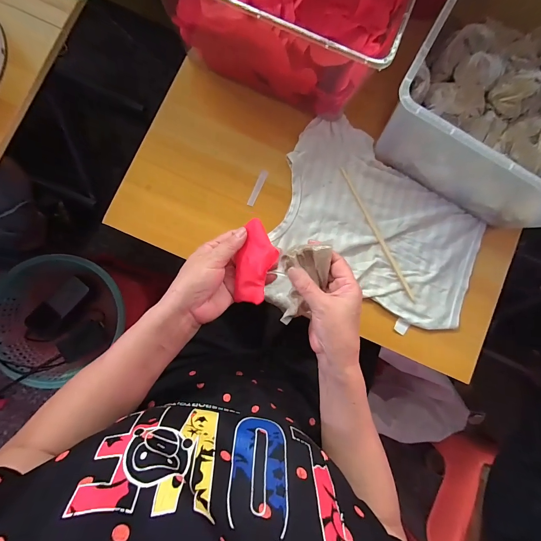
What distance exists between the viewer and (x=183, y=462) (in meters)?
0.224

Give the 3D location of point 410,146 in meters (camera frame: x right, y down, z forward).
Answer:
(0.195, -0.174, 0.406)

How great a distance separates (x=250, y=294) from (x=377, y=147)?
0.300 m

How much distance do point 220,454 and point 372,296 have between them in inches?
11.81

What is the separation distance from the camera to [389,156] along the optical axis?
44.1cm

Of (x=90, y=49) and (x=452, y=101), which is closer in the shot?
(x=452, y=101)

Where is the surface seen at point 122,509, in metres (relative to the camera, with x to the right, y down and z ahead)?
(-0.093, 0.150, 0.183)

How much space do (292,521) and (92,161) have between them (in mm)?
872

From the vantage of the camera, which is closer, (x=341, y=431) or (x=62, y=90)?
(x=341, y=431)

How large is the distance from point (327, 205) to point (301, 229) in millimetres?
56

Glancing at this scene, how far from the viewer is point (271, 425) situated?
11.11 inches

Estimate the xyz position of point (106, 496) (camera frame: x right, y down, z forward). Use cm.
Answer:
(-10.7, 14.8, 19.0)

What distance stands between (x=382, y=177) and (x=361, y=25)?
19.7 cm

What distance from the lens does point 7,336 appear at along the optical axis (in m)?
0.551

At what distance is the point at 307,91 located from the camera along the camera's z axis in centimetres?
40.3

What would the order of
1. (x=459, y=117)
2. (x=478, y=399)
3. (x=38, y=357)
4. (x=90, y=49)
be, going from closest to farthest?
(x=459, y=117) → (x=38, y=357) → (x=90, y=49) → (x=478, y=399)

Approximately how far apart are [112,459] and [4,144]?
42.3cm

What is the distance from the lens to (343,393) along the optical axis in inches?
12.79

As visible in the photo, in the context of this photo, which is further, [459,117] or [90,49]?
[90,49]

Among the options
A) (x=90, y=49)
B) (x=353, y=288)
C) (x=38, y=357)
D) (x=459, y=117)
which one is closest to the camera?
(x=353, y=288)

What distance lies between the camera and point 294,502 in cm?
22.0

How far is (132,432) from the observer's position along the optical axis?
236mm

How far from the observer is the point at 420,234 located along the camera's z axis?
0.450 metres
